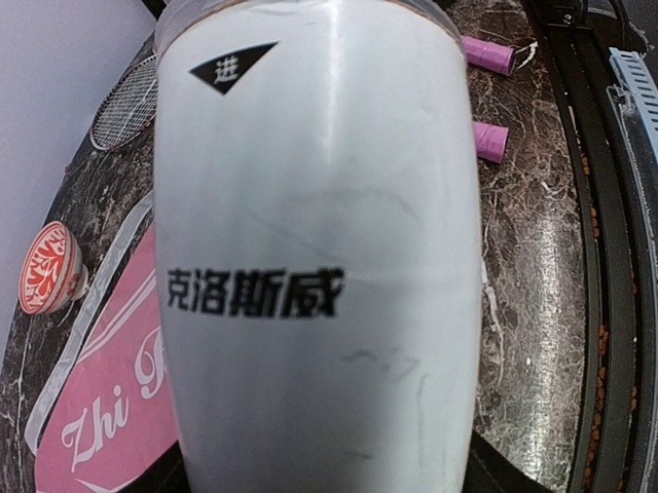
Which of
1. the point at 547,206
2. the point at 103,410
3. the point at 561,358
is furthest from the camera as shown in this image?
the point at 103,410

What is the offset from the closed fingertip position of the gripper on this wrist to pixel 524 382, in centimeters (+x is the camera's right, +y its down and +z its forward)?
(12.8, 3.2, 9.6)

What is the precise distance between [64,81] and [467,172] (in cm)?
72.6

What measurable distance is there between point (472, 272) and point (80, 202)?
537mm

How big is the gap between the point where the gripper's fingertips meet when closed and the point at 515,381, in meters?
0.160

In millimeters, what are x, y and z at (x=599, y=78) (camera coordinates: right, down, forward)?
(275, -167, 242)

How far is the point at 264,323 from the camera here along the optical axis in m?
0.056

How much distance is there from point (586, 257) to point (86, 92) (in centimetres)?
79.4

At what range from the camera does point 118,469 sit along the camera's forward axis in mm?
249

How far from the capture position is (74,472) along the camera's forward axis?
0.253 metres

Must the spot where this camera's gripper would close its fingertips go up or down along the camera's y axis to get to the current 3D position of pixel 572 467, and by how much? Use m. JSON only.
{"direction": "down", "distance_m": 0.086}

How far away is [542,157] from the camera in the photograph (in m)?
0.239

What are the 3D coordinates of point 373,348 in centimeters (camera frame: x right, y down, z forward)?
(0.9, 1.6, 5.4)

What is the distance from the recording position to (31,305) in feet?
1.032

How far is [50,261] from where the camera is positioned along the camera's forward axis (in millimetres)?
361

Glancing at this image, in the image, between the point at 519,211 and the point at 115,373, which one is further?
the point at 115,373

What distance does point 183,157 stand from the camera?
6.1cm

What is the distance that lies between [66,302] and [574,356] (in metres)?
0.471

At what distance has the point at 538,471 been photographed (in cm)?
16.1

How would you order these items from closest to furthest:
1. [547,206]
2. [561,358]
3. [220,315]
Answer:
[220,315]
[561,358]
[547,206]

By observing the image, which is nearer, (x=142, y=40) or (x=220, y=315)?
(x=220, y=315)

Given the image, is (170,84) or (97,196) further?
(97,196)

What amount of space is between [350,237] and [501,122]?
279mm

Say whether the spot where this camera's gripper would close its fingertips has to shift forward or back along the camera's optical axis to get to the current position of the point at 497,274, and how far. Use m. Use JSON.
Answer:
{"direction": "forward", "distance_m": 0.129}

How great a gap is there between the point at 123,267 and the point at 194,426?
0.341 m

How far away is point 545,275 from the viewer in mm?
208

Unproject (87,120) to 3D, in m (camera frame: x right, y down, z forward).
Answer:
(-0.453, -0.248, 0.555)
